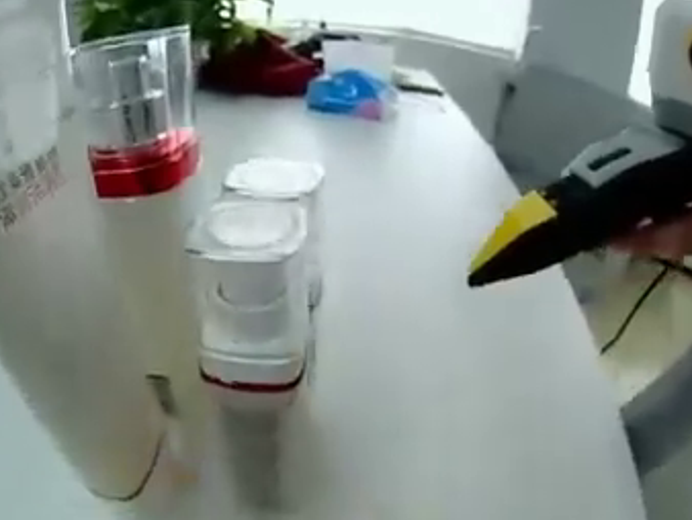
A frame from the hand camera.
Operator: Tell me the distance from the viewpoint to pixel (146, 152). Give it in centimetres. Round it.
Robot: About 11 cm from the camera.
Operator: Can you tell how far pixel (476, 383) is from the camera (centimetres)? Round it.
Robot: I'd say 23 cm.
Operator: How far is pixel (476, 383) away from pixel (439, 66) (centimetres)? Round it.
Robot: Best guess: 209 cm.
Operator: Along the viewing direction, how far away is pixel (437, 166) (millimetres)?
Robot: 530 mm, roughly.
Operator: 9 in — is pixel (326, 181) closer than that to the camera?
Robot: no
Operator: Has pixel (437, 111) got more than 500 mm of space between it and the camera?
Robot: yes
